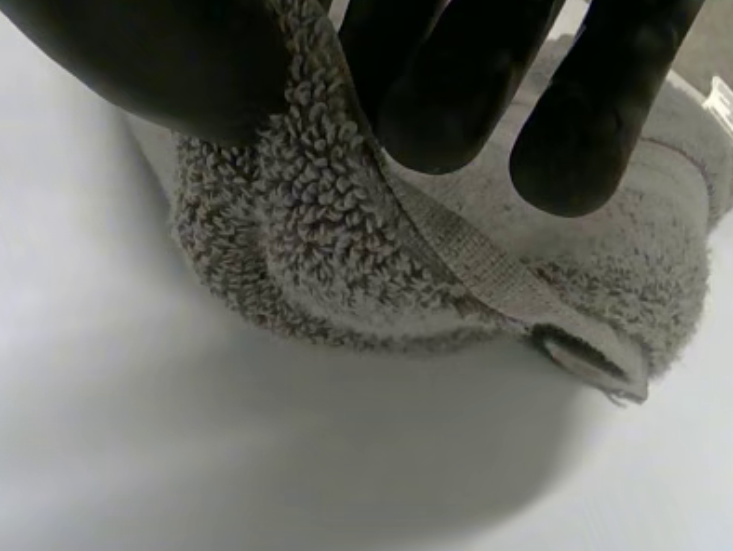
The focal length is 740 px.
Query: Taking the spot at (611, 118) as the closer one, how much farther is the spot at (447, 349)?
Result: 12.3 cm
